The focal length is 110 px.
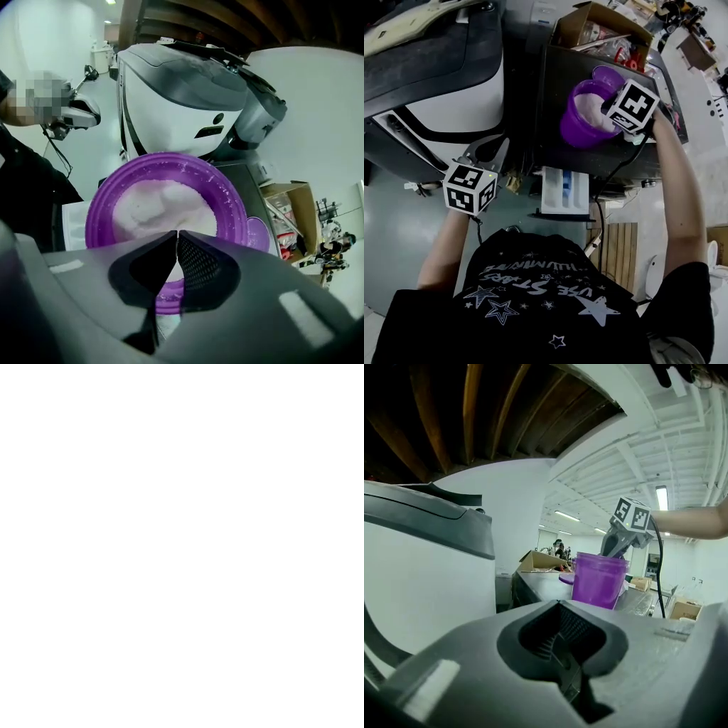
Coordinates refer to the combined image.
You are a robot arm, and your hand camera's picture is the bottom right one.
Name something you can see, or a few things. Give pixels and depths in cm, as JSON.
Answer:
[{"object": "tub", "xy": [598, 579], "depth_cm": 23.8}]

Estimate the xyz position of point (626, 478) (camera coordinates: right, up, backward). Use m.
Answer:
(1.581, 1.368, -1.600)

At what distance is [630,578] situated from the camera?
4.004 m

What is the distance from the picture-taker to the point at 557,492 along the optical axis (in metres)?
2.729

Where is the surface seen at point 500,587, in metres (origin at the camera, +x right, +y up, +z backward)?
(-0.444, -0.396, -0.962)

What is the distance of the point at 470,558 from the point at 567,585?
0.419 m

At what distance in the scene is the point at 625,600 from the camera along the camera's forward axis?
34.2cm

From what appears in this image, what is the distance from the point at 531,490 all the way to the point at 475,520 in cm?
149.8

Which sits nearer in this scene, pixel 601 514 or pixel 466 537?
pixel 466 537

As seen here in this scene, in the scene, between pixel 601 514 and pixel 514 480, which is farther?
pixel 601 514

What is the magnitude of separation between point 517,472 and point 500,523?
748mm

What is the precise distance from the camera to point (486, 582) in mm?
215

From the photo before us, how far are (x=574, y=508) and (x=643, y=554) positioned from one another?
3755 mm

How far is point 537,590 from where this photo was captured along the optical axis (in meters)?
0.369

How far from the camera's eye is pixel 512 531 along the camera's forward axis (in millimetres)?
1418

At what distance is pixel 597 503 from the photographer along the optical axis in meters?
2.920

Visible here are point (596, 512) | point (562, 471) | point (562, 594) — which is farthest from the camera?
point (596, 512)

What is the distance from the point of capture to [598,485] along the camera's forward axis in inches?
81.98
